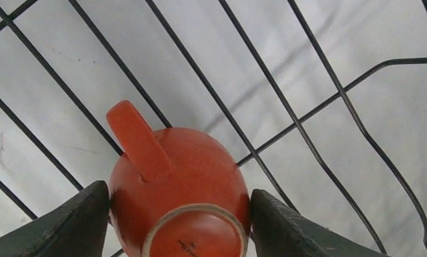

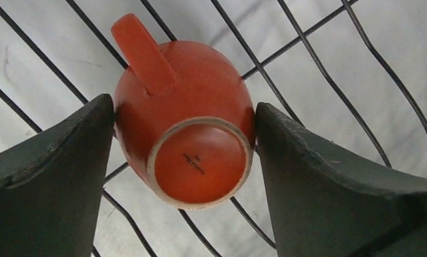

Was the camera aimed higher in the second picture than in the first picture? no
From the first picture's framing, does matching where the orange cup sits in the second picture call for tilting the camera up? no
